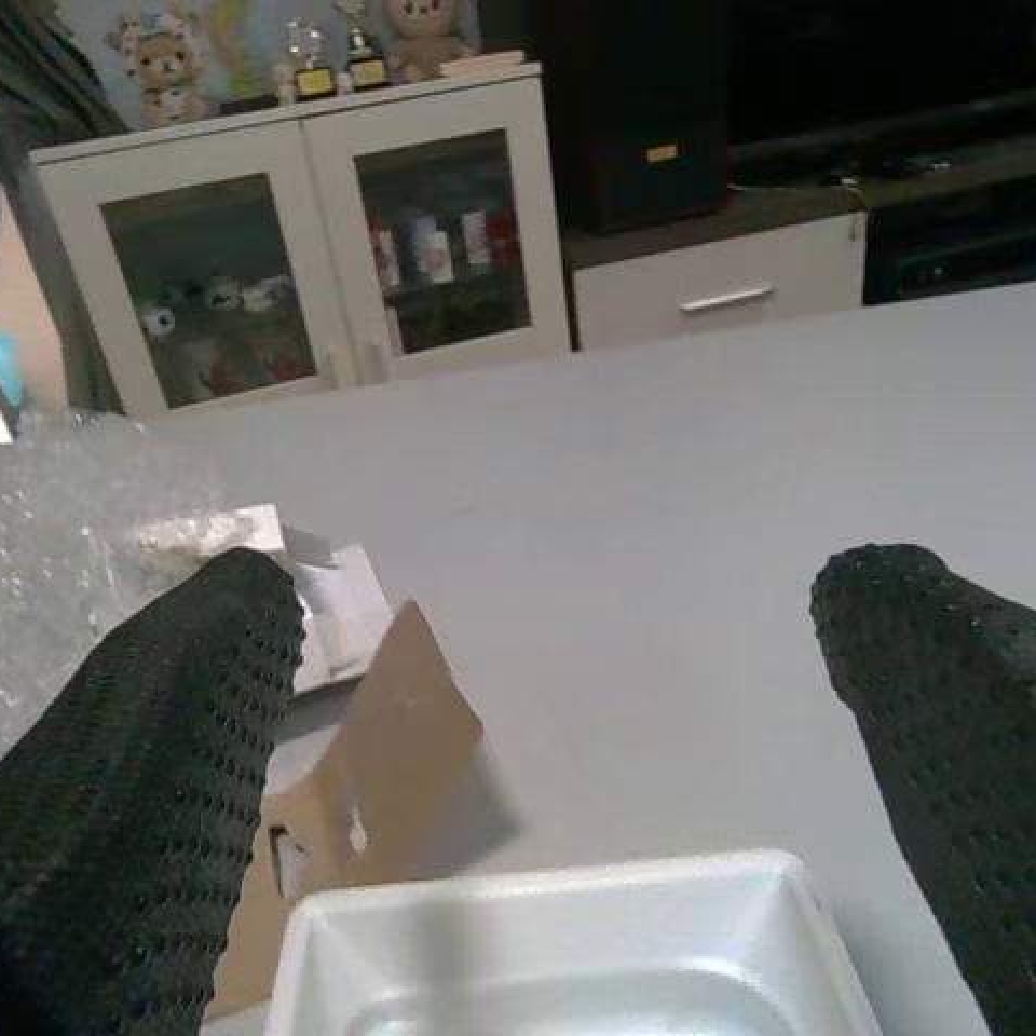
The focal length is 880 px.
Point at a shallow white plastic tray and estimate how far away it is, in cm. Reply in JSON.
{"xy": [709, 944], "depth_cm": 17.6}
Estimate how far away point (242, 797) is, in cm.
8.3
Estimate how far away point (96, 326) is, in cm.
107.4
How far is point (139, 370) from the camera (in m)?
1.108
